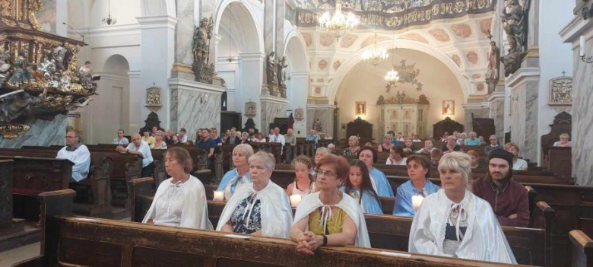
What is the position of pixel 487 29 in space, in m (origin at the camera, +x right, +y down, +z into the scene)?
(9.77, -5.32, 23.06)

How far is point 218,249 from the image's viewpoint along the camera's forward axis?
8.59ft

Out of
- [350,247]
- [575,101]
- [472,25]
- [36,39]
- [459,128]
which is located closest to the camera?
[350,247]

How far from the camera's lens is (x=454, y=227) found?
2.93 m

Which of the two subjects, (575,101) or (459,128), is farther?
(459,128)

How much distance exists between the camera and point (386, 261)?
7.50 ft

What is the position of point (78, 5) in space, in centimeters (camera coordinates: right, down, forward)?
(-819, -480, 1697)

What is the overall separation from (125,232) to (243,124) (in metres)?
17.1

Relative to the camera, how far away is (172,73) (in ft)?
45.3

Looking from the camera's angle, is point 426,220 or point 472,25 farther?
point 472,25

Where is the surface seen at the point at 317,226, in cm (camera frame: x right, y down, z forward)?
(13, 58, 284)

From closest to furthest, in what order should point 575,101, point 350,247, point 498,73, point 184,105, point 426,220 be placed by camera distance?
point 350,247
point 426,220
point 575,101
point 184,105
point 498,73

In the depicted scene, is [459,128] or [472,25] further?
[459,128]

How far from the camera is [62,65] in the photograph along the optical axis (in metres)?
9.62

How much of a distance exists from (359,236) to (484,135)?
16.1 m

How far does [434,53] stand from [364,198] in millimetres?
24177

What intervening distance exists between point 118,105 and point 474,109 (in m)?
18.8

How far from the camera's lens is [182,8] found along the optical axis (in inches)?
554

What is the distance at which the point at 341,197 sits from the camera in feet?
9.54

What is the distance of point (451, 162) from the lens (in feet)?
9.83

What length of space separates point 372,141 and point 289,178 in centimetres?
2470

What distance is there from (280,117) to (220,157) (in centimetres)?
1075

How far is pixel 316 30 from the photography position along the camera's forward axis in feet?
81.2
